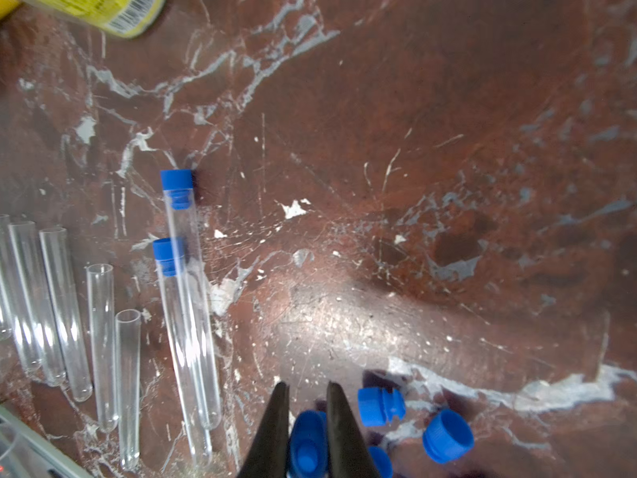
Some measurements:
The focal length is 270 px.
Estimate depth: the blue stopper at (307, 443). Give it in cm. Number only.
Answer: 7
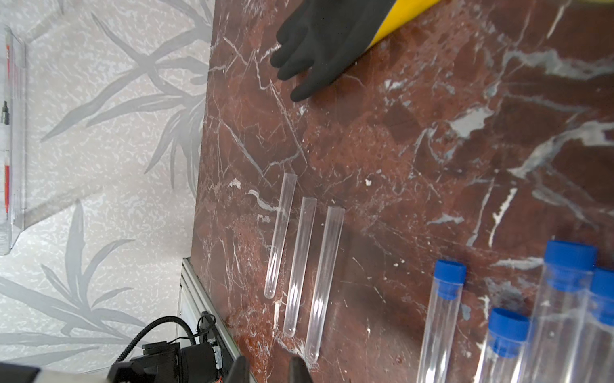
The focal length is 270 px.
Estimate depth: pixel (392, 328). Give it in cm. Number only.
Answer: 21
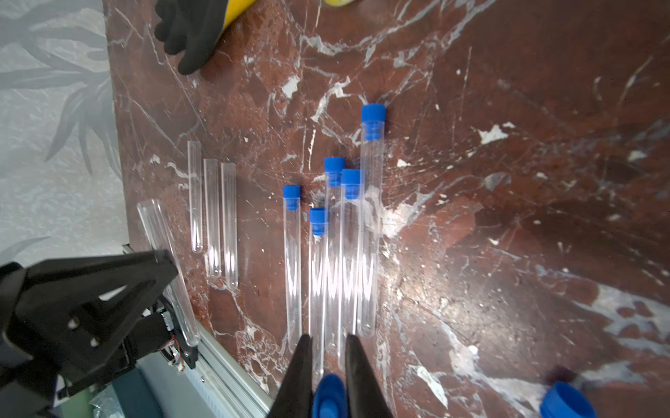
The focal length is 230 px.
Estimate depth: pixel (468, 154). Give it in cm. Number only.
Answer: 13
